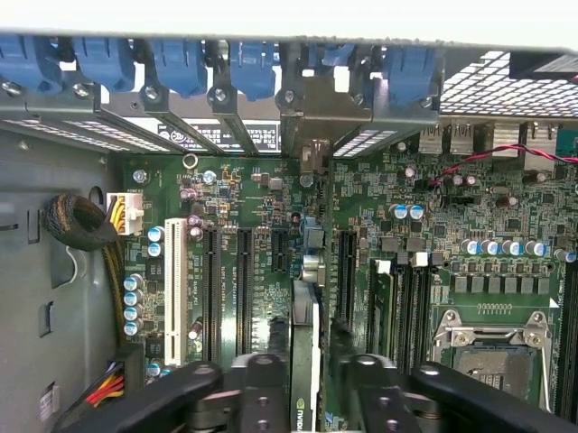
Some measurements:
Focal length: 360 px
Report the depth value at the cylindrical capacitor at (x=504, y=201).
Approximately 0.210 meters
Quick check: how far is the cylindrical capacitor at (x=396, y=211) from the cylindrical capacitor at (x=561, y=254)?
Approximately 0.107 meters
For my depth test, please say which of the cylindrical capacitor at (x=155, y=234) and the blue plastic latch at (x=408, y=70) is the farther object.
The cylindrical capacitor
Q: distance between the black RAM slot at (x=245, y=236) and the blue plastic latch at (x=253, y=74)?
Approximately 0.131 meters
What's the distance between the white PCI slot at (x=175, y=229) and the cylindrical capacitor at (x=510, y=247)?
Approximately 0.198 meters
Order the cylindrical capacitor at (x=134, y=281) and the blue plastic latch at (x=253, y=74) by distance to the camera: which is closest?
The blue plastic latch
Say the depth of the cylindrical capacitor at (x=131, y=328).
Approximately 0.210 meters
